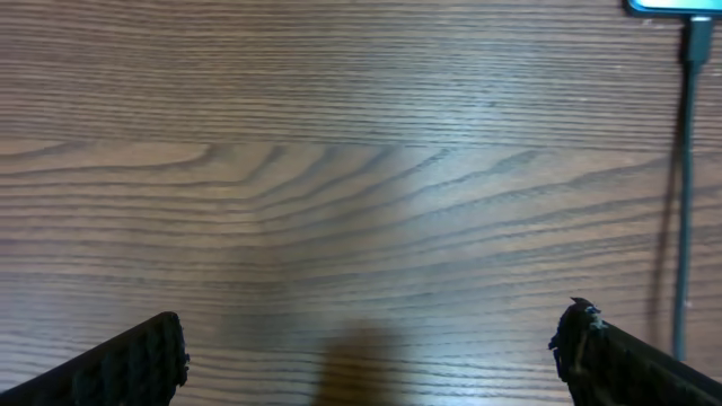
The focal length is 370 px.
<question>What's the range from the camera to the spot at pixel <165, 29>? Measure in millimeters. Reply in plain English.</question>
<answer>The z-distance from the camera to the spot at pixel <165, 29> is 209 mm.</answer>
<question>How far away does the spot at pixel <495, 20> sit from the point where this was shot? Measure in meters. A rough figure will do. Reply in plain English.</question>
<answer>The spot at pixel <495, 20> lies at roughly 0.20 m from the camera.</answer>
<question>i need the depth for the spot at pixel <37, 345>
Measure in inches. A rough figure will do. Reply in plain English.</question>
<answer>Seen from the camera, the spot at pixel <37, 345> lies at a depth of 9 in.</answer>
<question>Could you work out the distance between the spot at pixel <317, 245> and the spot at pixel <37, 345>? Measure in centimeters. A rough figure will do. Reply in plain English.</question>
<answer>Measured point to point, the spot at pixel <317, 245> and the spot at pixel <37, 345> are 19 cm apart.</answer>
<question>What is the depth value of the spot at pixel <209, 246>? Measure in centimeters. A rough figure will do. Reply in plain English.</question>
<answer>The estimated depth of the spot at pixel <209, 246> from the camera is 21 cm.</answer>
